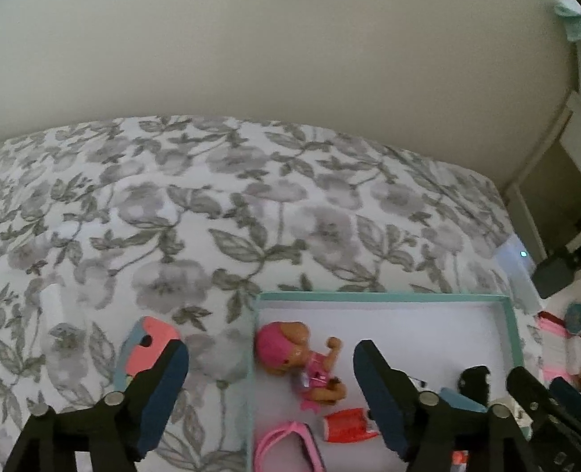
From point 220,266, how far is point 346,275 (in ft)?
0.401

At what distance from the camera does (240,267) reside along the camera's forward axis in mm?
253

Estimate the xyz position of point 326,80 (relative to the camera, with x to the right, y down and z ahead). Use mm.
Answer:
(59, -245, 379)

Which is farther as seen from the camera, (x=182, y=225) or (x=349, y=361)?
(x=182, y=225)

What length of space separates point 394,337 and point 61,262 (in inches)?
14.17

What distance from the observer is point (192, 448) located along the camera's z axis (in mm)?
156

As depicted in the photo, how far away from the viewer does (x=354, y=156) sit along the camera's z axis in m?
0.374

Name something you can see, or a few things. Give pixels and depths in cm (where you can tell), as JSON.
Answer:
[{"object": "teal-rimmed white tray", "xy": [509, 323]}, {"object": "red tube", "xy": [349, 426], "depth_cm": 16.4}, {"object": "pink watch band", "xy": [288, 461]}]

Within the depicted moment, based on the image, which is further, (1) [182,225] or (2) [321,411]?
(1) [182,225]

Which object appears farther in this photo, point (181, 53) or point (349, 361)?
point (181, 53)

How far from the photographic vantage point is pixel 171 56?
342 millimetres

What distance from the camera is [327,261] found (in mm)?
270

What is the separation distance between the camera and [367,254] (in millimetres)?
282

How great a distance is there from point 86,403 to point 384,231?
0.343m

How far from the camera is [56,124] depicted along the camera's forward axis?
1.298 ft

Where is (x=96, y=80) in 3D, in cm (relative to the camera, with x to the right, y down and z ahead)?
(-33.8, -30.2, 34.9)

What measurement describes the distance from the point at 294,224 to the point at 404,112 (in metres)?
0.299

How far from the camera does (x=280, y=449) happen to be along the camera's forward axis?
0.164 meters
